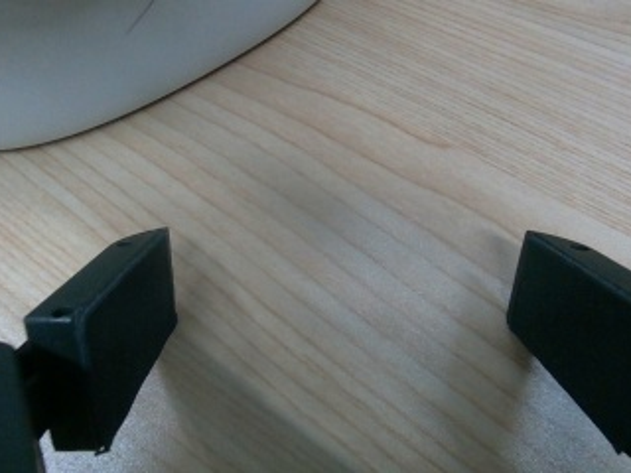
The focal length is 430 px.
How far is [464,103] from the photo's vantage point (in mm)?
134

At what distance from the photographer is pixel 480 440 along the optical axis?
0.296 ft

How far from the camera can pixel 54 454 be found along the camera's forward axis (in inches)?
3.02

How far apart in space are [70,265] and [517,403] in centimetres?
11.0

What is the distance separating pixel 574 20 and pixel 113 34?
0.153 meters

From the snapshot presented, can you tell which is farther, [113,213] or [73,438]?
[113,213]

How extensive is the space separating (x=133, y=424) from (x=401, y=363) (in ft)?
0.195

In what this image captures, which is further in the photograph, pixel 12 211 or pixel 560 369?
pixel 12 211

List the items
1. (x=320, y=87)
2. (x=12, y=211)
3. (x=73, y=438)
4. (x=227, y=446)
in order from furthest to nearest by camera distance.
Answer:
(x=320, y=87)
(x=12, y=211)
(x=227, y=446)
(x=73, y=438)

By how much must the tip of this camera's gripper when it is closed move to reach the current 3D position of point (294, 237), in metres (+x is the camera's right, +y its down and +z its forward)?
(-0.010, -0.006, -0.002)

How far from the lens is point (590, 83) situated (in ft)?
0.460

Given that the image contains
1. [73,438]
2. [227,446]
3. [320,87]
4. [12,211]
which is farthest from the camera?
[320,87]

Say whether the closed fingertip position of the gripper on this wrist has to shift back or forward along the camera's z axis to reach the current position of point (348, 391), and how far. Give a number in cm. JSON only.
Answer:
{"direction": "back", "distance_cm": 1.9}

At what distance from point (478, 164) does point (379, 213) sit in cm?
3.4

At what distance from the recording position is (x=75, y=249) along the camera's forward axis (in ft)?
0.352

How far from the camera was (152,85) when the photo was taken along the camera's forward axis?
0.123 meters

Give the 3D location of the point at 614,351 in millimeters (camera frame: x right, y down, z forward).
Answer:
(45, 18, 66)

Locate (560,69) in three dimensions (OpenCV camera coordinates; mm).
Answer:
(80, -55, 143)

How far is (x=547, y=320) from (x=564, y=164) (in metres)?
0.064

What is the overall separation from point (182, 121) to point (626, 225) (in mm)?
127

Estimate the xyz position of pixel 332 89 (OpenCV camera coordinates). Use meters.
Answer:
(0.005, -0.046, 0.136)

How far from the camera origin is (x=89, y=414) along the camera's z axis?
6.0 centimetres

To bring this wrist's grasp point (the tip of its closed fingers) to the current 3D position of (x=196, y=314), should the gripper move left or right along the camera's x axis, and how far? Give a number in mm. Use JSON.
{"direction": "left", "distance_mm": 33}

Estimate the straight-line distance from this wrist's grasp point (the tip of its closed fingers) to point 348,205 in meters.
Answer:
0.015

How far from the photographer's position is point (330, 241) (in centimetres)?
11.1

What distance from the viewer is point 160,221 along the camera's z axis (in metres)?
0.112

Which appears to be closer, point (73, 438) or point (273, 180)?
point (73, 438)
